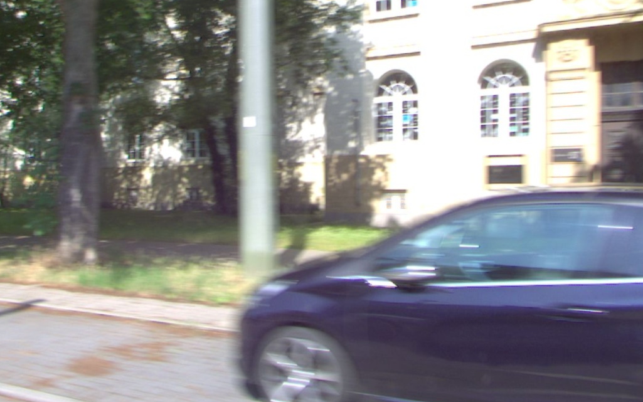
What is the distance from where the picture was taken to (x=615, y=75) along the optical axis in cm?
1802

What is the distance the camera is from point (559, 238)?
351cm

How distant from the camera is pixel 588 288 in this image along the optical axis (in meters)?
3.32

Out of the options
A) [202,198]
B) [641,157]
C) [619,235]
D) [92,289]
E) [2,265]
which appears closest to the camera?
[619,235]

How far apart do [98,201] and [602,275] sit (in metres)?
8.54

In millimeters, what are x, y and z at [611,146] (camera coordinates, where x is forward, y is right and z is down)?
(18091, 7987, -1473)

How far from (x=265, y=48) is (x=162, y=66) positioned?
1296 cm

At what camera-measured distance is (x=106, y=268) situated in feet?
31.3

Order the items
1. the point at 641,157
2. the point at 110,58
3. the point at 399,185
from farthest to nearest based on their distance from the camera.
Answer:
the point at 399,185, the point at 641,157, the point at 110,58

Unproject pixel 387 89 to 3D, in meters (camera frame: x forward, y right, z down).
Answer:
(20.48, 2.09, -3.53)

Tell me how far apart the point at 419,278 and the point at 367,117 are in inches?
675

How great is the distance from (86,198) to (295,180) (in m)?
19.0

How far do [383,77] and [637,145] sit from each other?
748cm

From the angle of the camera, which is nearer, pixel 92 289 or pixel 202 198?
pixel 92 289

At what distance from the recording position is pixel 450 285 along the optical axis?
3803 mm

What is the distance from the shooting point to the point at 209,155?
3074 cm

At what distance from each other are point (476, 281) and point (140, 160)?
30.3m

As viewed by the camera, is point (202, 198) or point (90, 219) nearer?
point (90, 219)

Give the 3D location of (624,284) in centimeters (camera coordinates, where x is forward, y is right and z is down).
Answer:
(332, 152, 41)

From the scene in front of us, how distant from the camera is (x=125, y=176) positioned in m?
32.8

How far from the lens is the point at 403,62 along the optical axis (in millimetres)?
19947

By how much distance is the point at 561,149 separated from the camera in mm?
17719

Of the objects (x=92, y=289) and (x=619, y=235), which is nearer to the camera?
(x=619, y=235)
